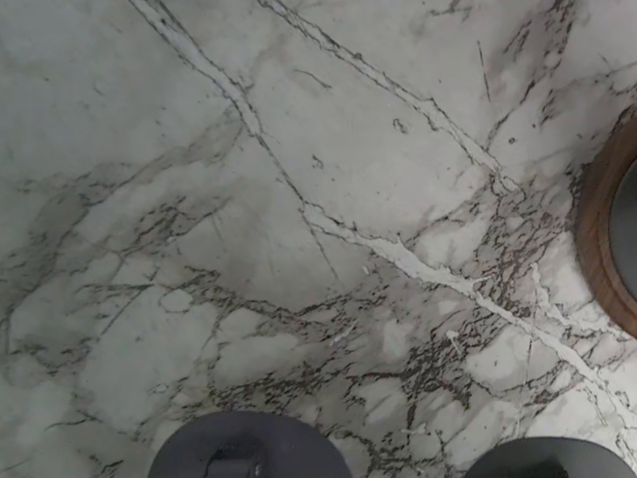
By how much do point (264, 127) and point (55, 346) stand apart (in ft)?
0.36

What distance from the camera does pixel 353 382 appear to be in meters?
0.23

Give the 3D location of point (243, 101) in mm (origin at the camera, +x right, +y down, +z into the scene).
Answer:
(-24, -47, 239)

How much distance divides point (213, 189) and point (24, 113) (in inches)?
2.78

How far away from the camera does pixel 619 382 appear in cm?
20.5

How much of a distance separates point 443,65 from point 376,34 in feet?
0.09

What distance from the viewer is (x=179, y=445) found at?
253 mm

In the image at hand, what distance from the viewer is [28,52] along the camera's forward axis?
0.848ft

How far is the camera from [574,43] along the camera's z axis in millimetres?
203

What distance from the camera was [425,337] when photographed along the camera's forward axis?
22.6 centimetres

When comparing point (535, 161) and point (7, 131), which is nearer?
point (535, 161)

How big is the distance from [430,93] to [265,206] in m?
0.07

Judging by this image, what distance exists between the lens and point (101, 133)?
0.25 meters

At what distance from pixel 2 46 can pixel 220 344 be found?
0.13 meters

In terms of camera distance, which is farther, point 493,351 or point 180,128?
point 180,128

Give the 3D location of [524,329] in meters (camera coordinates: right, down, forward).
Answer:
(0.078, 0.033, 0.215)

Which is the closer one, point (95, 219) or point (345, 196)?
point (345, 196)

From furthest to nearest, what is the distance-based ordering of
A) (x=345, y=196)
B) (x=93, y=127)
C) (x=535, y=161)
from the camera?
(x=93, y=127) > (x=345, y=196) > (x=535, y=161)

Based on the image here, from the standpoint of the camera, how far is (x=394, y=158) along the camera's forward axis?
225 mm

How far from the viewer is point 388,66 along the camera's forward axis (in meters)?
0.22

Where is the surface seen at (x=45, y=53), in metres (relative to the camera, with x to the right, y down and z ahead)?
(-0.091, -0.062, 0.257)

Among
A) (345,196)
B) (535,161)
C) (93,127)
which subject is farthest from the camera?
(93,127)

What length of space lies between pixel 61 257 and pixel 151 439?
72 mm
